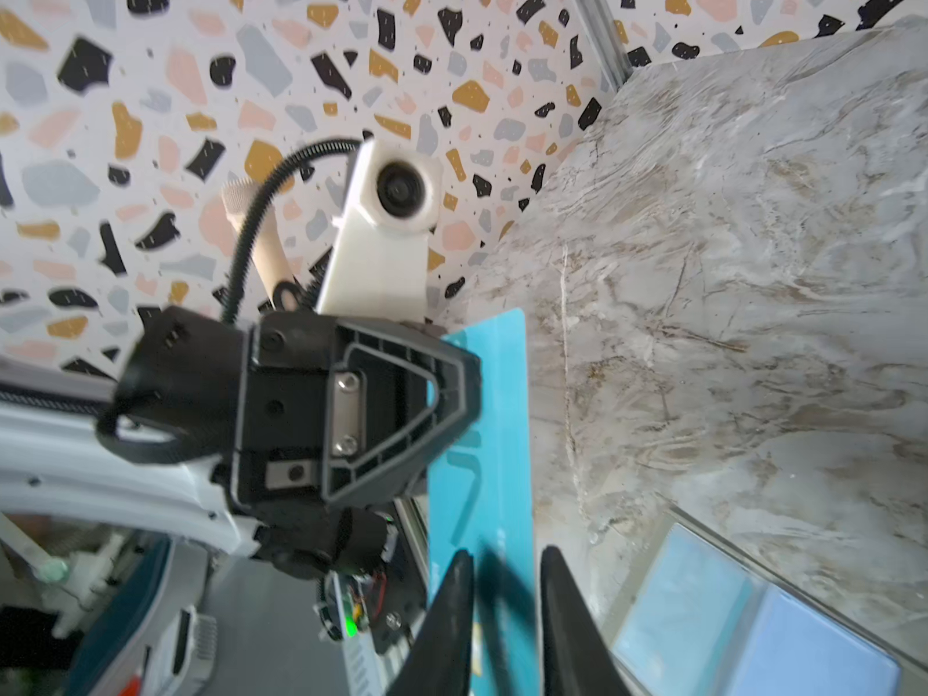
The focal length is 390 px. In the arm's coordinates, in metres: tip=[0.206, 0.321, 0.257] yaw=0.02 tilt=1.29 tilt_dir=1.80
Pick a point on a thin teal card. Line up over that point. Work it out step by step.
Thin teal card: at (482, 434)
Where the gripper would land: (502, 567)
Gap right in the image ≈ 0.005 m (measured parallel to the ground, though from here the point appears left of the landing spot)
Gap up in the image ≈ 0.025 m
Image right, in the arm's axes = (cos(yaw), sin(yaw)) = (cos(0.02), sin(0.02)) = (1.000, 0.020)
Image up, in the arm's axes = (-sin(yaw), cos(yaw)) = (-0.020, 1.000)
Move = gap right × image right + gap up × image up = 0.005 × (1.000, 0.020) + 0.025 × (-0.020, 1.000) = (0.005, 0.025) m
Goal = tip + move = (0.206, 0.321) + (0.005, 0.025) = (0.211, 0.346) m
Length of the move = √(0.005² + 0.025²) = 0.025 m
Lined up already (within 0.02 m)? 0.025 ≥ 0.02, so no
